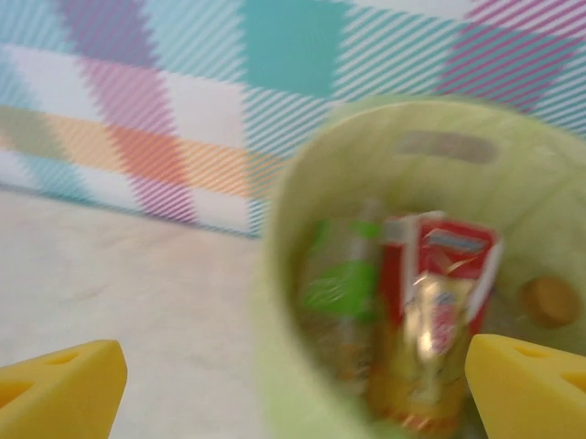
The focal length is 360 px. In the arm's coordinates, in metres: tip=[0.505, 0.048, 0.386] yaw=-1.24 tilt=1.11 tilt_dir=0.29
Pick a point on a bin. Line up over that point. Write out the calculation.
Bin: pixel (511, 176)
Going straight down, the gripper lands at: (275, 420)
Offset right in the picture ≈ 0.194 m
Offset up in the picture ≈ 0.184 m
Picture right, in the arm's axes = (cos(yaw), sin(yaw)) = (cos(-1.24), sin(-1.24)) = (0.325, -0.946)
Picture up, in the arm's axes = (-sin(yaw), cos(yaw)) = (0.946, 0.325)
Move = offset right × picture right + offset up × picture up = 0.194 × (0.325, -0.946) + 0.184 × (0.946, 0.325) = (0.237, -0.124) m
New position = tip + move = (0.505, 0.048) + (0.237, -0.124) = (0.742, -0.076) m
Length of the move = √(0.237² + (-0.124)²) = 0.267 m
Lined up already (within 0.02 m)? 0.267 ≥ 0.02, so no
